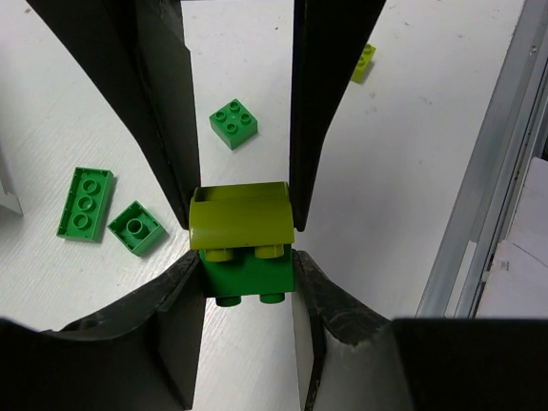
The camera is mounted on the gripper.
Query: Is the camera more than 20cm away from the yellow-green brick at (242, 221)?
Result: No
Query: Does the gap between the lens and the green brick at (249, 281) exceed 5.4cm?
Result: Yes
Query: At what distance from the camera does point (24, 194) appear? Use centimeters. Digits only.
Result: 32.9
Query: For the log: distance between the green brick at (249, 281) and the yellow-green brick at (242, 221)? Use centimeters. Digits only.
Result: 2.5
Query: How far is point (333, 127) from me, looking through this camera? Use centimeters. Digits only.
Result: 35.9
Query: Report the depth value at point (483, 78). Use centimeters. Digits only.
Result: 38.2
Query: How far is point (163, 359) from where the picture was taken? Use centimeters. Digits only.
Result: 7.9
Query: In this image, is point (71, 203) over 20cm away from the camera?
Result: Yes
